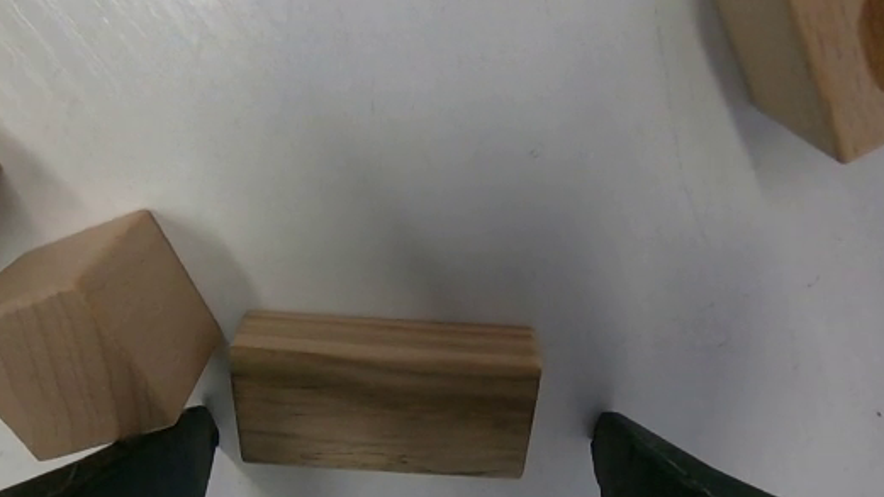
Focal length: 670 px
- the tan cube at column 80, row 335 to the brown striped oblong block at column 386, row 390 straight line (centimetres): 5.4
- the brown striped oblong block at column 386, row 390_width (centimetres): 3.2
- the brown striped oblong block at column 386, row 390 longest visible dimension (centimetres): 5.9
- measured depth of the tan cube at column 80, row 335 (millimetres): 106
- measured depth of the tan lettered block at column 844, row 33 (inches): 3.1
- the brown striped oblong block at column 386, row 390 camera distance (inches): 5.1
